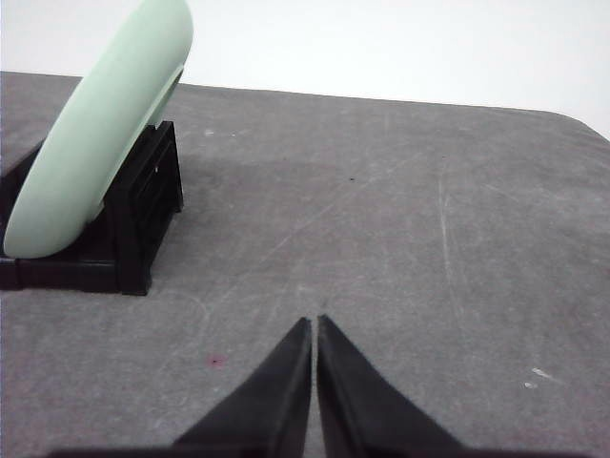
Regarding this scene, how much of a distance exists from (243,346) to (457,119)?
51.2 centimetres

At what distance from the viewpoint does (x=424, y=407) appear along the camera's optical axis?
23.5cm

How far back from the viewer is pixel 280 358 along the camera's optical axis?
0.097 metres

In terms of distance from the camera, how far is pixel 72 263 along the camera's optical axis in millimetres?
277

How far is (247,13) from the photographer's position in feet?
2.069

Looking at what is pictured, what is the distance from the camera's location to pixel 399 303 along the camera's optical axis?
0.301m

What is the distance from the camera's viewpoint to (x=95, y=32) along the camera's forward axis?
645mm

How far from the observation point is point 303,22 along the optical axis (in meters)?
0.634

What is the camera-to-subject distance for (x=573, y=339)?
0.286 metres

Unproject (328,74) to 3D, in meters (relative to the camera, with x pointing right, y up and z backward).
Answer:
(0.023, 0.238, -0.673)

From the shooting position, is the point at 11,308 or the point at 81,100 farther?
the point at 11,308

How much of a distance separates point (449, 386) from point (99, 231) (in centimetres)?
23.9

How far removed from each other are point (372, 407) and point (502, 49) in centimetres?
69.8

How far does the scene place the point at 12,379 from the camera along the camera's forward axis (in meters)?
0.229

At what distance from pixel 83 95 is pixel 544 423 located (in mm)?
284

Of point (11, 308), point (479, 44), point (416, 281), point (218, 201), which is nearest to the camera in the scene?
point (11, 308)

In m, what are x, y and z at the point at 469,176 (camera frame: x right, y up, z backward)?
(0.174, 0.058, -0.482)

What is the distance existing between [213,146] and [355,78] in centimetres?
29.0

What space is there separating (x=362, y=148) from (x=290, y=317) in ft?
0.978

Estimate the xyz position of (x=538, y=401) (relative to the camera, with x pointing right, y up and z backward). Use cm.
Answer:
(12.7, -9.8, -24.4)

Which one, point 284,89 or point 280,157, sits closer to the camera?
point 280,157

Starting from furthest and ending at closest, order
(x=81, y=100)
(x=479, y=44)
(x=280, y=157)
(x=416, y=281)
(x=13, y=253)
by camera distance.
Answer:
1. (x=479, y=44)
2. (x=280, y=157)
3. (x=416, y=281)
4. (x=13, y=253)
5. (x=81, y=100)

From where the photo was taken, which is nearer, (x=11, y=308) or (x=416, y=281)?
(x=11, y=308)
